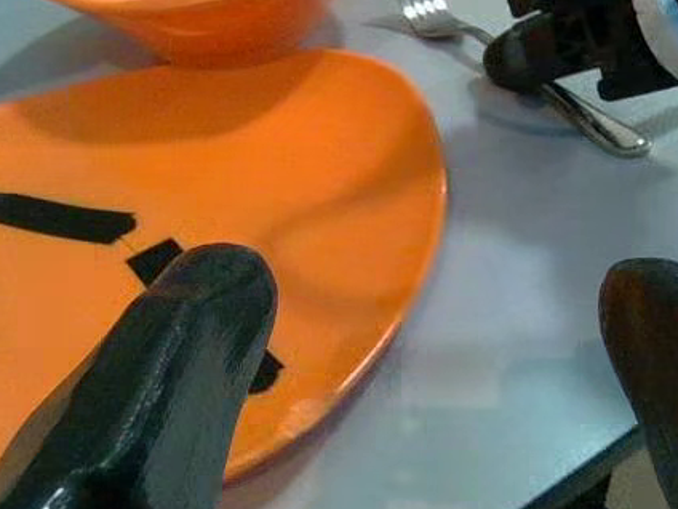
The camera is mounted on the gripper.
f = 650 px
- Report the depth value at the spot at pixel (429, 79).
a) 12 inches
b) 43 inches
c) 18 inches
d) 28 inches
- a) 12 inches
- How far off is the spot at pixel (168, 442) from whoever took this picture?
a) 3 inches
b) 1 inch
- a) 3 inches
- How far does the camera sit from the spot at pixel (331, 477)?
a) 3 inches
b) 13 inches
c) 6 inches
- c) 6 inches
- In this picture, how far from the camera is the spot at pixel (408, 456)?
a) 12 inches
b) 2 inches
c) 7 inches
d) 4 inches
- c) 7 inches
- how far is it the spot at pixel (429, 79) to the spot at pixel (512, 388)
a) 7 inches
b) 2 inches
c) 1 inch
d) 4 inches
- a) 7 inches
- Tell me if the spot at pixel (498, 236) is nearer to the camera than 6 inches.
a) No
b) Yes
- a) No
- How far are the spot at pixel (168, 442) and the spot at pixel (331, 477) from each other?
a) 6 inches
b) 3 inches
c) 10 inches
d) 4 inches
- d) 4 inches
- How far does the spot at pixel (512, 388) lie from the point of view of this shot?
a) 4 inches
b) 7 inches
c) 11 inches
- b) 7 inches
